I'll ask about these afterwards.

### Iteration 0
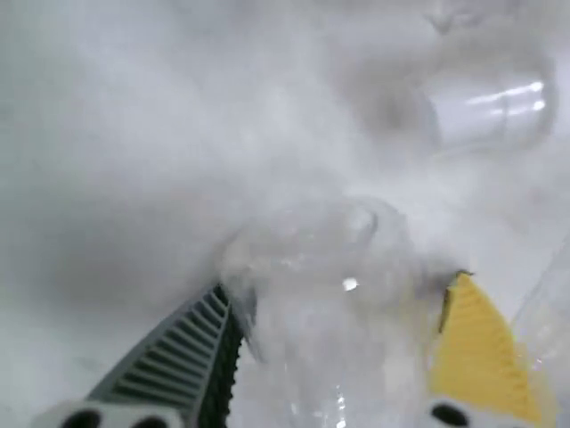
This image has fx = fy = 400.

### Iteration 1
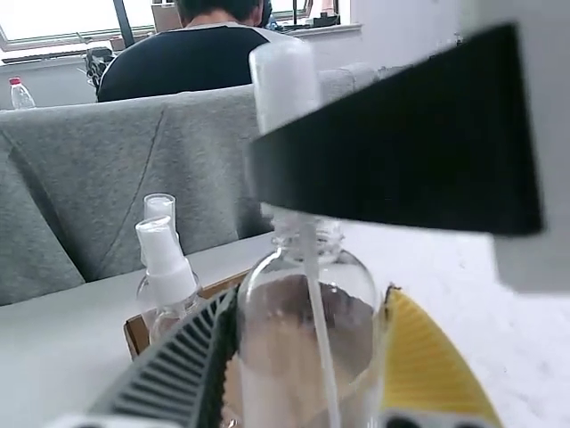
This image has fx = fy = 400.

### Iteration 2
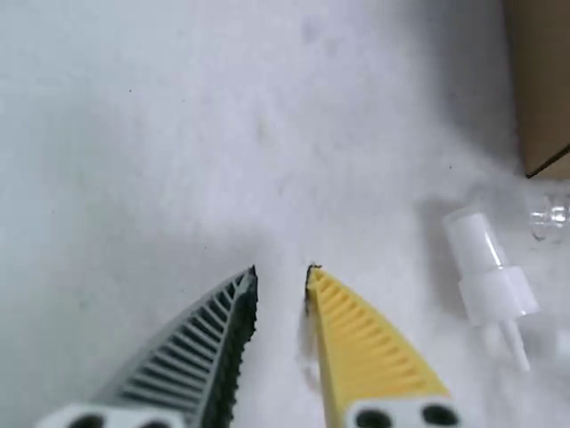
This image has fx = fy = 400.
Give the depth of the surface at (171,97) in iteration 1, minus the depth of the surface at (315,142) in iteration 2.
25.3 cm
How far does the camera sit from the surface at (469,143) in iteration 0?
10.5 cm
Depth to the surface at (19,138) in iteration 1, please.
40.3 cm
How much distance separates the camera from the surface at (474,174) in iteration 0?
10.8 cm
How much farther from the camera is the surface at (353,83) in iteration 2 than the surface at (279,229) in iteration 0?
7.2 cm
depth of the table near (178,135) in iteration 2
18.9 cm
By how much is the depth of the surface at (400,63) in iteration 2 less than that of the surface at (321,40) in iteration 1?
241.6 cm
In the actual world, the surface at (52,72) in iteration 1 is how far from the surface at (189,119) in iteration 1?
227.0 cm
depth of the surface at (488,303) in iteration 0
10.7 cm
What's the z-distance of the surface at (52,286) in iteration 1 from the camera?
46.2 cm
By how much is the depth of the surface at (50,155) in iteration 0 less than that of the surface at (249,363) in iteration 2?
4.9 cm
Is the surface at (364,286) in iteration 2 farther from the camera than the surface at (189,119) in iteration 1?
Nope
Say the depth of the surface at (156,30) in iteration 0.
9.7 cm
